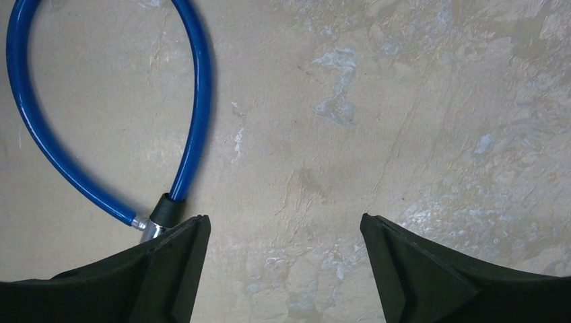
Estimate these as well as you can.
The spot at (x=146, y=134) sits 24.8 cm from the camera.
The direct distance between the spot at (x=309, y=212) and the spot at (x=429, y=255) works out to 15.5 cm.
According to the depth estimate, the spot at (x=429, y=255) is 8.8 cm from the camera.
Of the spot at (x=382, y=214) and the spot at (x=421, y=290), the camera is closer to the spot at (x=421, y=290).
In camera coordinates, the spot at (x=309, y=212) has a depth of 24.0 cm.
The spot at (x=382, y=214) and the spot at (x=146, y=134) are 20.8 cm apart.
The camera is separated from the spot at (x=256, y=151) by 23.8 cm.
